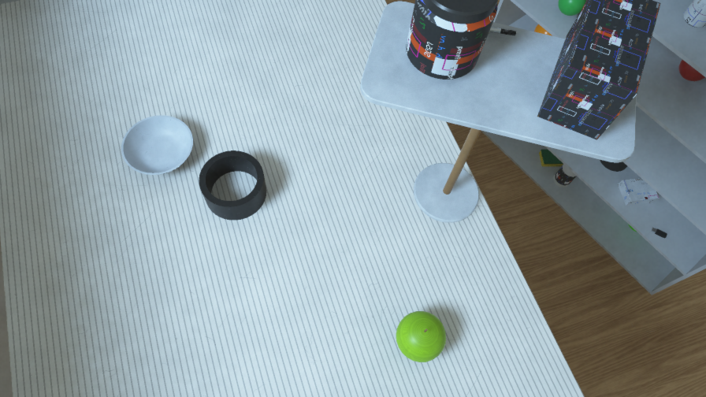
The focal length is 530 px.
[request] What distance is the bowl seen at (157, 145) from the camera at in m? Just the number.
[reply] 0.860
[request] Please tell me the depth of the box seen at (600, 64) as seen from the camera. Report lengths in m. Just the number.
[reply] 0.502
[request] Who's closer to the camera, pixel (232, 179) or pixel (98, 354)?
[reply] pixel (98, 354)
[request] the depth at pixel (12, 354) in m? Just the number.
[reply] 0.712
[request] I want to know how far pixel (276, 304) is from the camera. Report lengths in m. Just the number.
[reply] 0.762
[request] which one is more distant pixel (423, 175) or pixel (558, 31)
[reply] pixel (558, 31)
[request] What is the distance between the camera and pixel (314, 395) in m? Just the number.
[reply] 0.711
